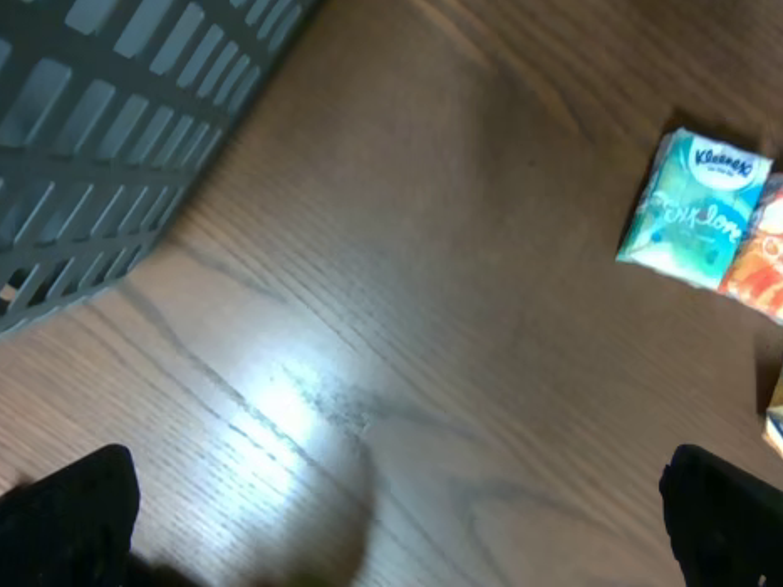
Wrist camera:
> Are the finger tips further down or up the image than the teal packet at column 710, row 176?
down
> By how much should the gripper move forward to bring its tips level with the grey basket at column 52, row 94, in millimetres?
around 89 mm
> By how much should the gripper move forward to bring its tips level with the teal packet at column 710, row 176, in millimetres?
around 208 mm
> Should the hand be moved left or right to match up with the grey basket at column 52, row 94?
left
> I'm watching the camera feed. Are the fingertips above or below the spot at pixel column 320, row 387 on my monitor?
below
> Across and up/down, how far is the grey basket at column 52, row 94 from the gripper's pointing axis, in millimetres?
left by 95 mm; up by 54 mm
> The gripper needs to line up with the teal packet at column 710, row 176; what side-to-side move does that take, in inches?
right by 6.5 in
